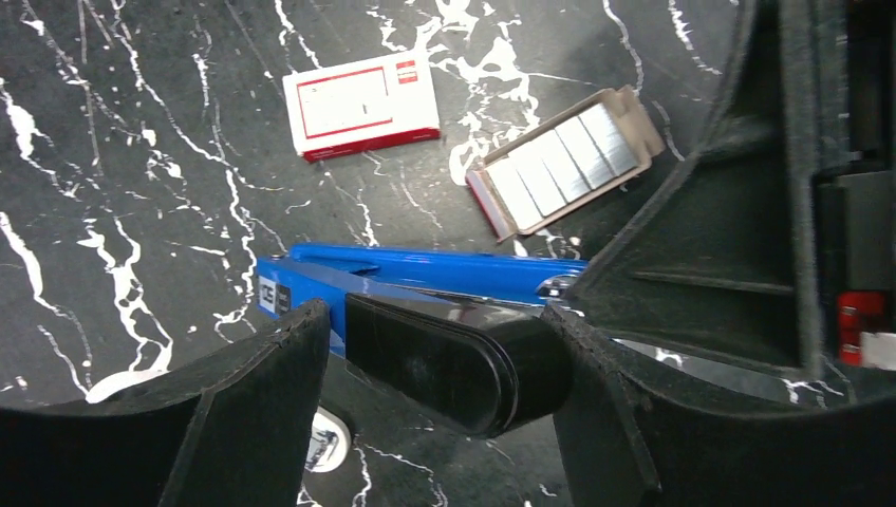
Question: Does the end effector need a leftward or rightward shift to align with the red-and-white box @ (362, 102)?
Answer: Left

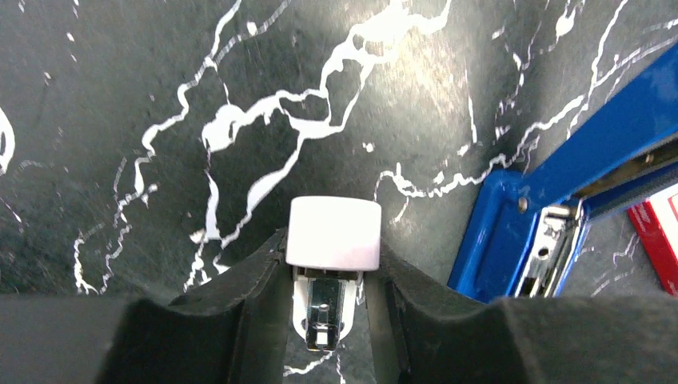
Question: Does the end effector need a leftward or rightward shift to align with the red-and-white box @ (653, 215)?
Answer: Right

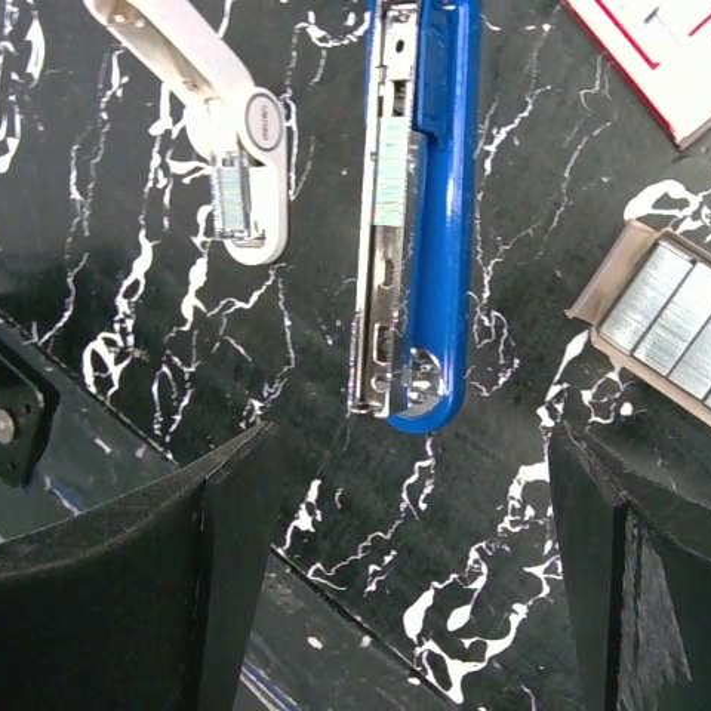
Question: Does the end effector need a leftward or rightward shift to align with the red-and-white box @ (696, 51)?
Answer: Right

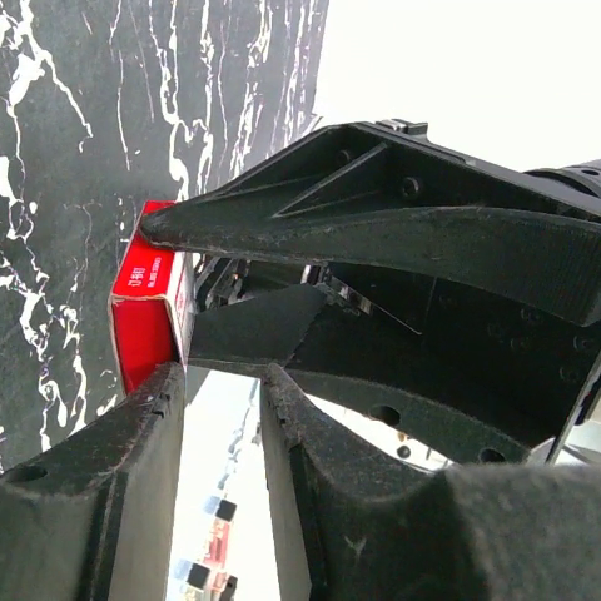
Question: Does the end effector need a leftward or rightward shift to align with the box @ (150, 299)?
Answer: Left

